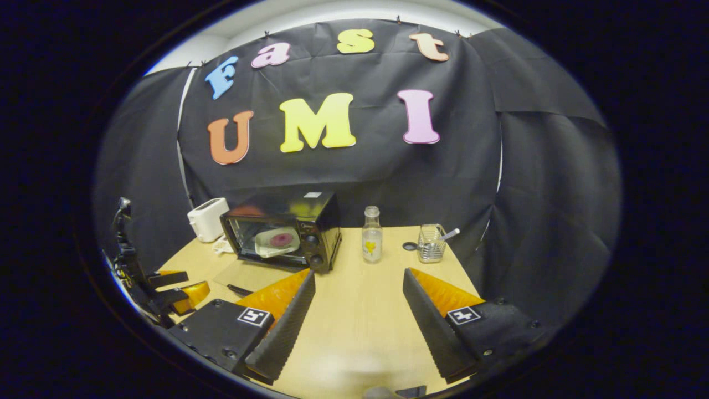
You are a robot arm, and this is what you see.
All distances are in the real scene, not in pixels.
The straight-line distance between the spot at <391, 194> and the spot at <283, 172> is 0.50 meters.
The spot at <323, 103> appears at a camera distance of 0.65 meters.
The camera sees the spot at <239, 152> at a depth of 0.70 meters.
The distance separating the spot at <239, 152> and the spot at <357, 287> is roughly 0.84 meters.
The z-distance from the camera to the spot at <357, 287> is 0.41 meters.
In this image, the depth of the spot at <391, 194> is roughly 0.76 meters.
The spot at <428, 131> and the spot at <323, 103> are 0.47 meters apart.
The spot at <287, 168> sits 0.75 meters from the camera.
